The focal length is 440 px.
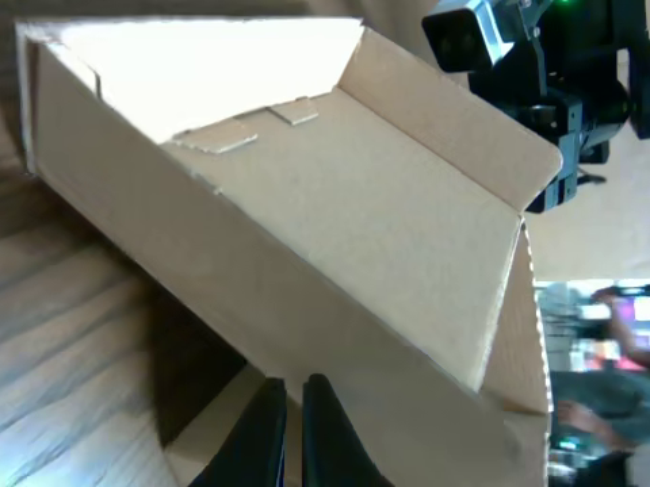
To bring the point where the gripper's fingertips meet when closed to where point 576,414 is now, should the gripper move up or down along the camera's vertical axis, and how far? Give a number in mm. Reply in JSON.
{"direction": "down", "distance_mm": 513}

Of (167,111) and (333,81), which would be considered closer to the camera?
(167,111)

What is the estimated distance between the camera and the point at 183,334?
0.17 meters

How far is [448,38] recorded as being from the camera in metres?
0.27

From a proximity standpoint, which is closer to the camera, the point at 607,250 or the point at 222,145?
the point at 222,145

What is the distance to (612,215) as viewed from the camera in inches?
32.09

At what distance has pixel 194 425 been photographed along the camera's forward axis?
0.16 metres

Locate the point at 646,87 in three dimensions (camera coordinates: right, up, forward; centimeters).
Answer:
(19.8, 9.7, 28.7)

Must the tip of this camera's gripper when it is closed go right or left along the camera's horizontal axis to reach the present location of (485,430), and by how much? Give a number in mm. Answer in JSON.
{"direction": "right", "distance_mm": 42}

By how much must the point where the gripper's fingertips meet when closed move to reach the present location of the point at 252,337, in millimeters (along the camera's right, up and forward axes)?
(-10, 10, 14)

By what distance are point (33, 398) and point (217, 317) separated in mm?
59

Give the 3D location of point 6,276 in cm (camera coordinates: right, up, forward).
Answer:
(-8.6, -0.9, 11.2)

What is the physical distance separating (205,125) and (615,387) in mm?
1844

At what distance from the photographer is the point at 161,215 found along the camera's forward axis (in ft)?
0.34

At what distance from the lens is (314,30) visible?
0.20 metres

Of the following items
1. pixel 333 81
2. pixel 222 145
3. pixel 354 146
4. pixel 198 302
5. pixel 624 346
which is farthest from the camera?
pixel 624 346

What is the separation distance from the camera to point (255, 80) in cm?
18.1

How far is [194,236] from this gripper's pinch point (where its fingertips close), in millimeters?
43

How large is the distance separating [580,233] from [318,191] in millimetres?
820

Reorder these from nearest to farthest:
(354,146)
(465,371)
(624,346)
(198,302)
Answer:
(198,302), (465,371), (354,146), (624,346)

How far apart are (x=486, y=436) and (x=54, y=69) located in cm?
12.6

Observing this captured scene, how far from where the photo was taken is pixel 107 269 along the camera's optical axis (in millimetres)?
139

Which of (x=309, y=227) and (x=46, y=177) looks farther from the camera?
(x=309, y=227)

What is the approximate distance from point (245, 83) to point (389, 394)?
13.4 cm

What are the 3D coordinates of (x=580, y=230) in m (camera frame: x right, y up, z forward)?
(0.469, 0.024, 0.847)

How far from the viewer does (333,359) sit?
10.1cm

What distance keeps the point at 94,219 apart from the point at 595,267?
3.113 feet
